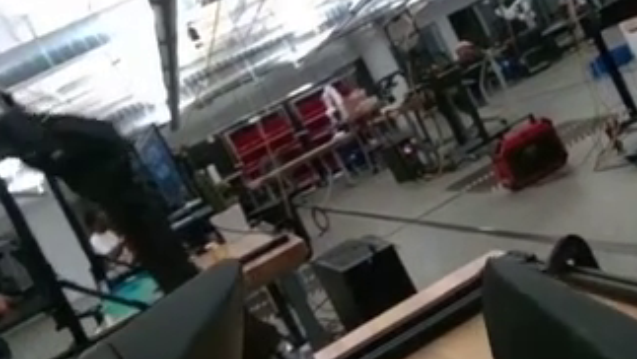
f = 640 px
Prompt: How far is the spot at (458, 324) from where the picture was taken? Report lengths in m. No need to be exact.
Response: 0.81

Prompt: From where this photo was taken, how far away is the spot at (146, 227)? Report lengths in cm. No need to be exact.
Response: 70

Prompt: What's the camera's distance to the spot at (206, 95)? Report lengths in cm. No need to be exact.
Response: 547

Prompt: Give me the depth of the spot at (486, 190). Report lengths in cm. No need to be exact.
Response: 503

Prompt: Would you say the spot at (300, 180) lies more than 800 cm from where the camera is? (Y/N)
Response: N

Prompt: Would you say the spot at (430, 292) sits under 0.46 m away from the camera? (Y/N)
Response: N

